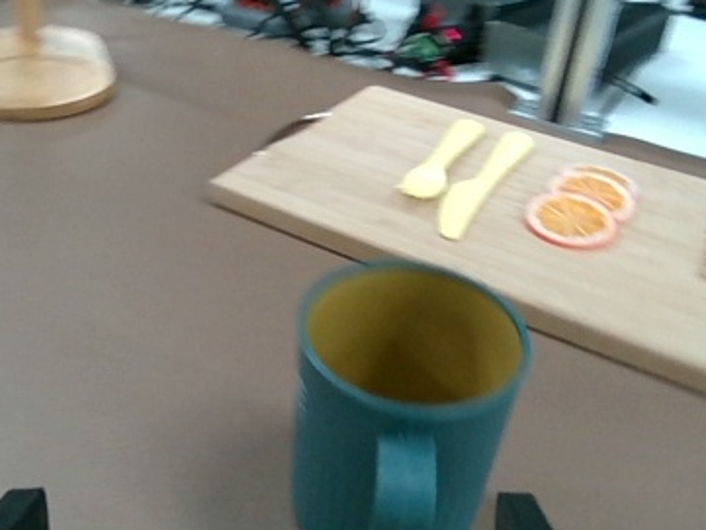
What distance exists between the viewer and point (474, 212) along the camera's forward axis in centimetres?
50.3

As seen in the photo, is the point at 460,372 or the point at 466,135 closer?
the point at 460,372

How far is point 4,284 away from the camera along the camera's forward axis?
41.7 cm

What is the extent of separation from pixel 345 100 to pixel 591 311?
0.348 meters

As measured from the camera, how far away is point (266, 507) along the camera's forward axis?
0.313m

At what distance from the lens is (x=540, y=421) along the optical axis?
37.3 centimetres

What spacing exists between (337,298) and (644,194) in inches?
13.66

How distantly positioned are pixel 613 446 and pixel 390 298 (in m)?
0.143

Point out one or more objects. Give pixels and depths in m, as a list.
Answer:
- cup [409, 419]: 0.234 m

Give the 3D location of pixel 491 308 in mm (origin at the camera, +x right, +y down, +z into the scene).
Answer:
(51, 16, 283)

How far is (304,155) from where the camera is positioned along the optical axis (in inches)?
21.79

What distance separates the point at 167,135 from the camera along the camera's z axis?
596 millimetres

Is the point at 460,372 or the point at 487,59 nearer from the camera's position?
the point at 460,372

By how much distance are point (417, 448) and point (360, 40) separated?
0.692m

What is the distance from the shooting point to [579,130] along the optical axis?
2.185 feet

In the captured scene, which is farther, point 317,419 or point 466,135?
point 466,135

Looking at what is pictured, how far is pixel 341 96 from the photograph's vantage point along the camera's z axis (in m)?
0.696

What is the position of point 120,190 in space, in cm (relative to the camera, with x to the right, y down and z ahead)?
(-16.1, -5.2, 51.7)
